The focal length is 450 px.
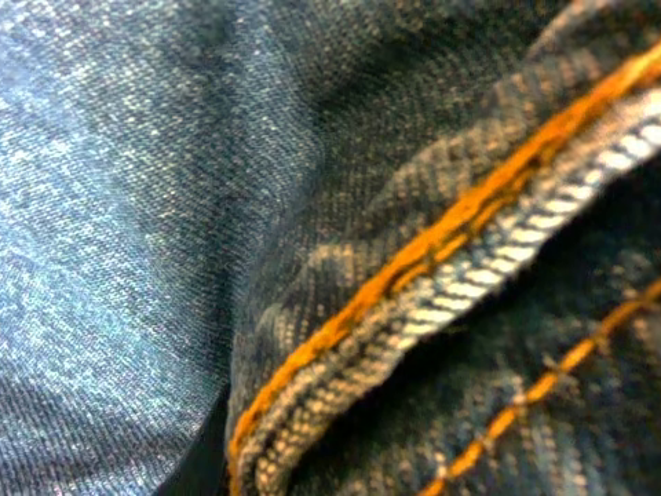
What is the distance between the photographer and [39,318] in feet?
0.311

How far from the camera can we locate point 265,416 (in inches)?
2.76

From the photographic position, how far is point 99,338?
97mm

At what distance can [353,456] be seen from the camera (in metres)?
0.062

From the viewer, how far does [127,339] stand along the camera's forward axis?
0.322ft

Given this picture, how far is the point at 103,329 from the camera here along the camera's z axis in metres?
0.097

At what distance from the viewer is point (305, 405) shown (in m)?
0.069

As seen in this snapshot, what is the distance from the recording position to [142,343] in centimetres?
9.9
